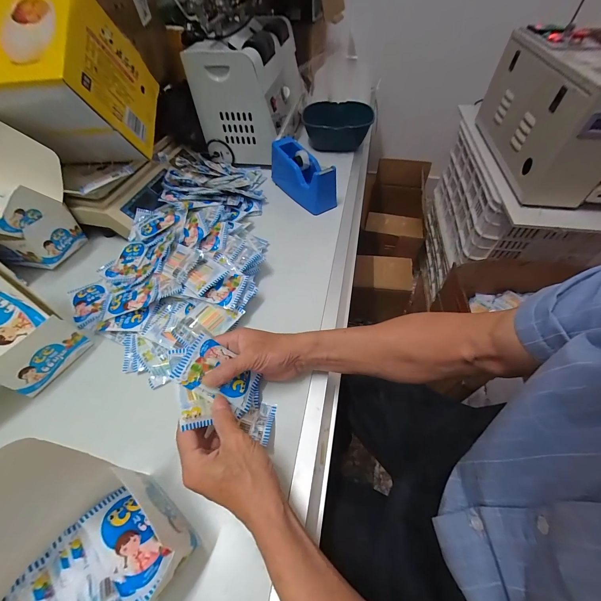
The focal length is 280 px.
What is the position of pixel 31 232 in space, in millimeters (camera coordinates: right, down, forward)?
(-503, -128, 518)

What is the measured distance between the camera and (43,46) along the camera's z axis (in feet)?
1.36

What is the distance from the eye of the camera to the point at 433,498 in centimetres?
36.2

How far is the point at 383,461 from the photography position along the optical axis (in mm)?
504

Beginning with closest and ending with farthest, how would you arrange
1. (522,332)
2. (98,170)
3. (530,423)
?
(530,423) → (522,332) → (98,170)

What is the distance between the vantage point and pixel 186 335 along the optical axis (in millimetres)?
425

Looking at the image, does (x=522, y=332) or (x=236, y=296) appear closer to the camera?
(x=522, y=332)

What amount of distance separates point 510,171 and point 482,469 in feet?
2.73

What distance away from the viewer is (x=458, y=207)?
3.615ft

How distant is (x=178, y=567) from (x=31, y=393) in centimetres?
33.0

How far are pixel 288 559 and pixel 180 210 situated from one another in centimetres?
55.9

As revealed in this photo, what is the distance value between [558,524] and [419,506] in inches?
8.13

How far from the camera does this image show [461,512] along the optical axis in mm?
291

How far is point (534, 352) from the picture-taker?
263 millimetres

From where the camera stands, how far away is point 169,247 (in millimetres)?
507

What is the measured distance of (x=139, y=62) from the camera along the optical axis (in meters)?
0.55

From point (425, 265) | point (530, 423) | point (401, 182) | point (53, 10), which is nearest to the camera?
point (530, 423)

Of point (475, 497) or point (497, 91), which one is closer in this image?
point (475, 497)

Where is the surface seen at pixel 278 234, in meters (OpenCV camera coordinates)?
(-0.052, -0.155, 0.651)

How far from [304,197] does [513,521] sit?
2.109 ft

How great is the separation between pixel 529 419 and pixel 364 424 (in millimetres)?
294

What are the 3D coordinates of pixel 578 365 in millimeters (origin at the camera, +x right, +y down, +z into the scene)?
(197, 46, 196)

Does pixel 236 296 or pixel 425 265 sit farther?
pixel 425 265
